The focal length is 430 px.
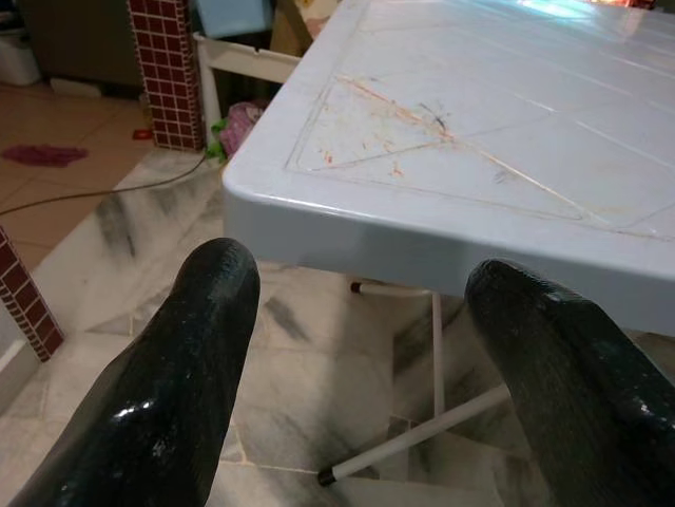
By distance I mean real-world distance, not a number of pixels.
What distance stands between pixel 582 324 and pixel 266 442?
86.3 cm

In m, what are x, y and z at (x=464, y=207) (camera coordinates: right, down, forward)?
(0.065, -0.024, 0.226)

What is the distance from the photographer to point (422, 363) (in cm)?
98.0

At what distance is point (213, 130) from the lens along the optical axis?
58.05 inches

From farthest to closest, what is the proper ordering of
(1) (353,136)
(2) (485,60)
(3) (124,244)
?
(3) (124,244)
(2) (485,60)
(1) (353,136)

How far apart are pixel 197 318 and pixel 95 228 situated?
1.294 meters

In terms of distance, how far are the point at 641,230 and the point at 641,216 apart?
17mm

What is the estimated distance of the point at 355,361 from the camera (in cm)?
96.5

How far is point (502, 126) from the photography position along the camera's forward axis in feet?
1.024

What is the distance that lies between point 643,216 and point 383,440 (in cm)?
73.4

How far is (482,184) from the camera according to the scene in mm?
247

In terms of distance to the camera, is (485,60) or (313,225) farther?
(485,60)

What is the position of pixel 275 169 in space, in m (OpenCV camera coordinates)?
(-0.037, -0.046, 0.233)

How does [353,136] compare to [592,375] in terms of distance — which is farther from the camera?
[353,136]

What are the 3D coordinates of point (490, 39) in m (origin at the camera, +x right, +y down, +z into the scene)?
(0.174, -0.251, 0.496)

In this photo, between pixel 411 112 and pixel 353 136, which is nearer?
pixel 353 136

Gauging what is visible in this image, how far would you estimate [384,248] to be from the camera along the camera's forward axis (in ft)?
0.725

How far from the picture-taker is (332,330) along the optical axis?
3.343 ft

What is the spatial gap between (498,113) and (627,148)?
9.5cm

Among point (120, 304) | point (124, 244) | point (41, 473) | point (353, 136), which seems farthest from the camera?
point (124, 244)

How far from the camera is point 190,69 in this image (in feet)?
4.413

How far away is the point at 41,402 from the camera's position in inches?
32.92

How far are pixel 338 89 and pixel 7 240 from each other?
75.2 cm
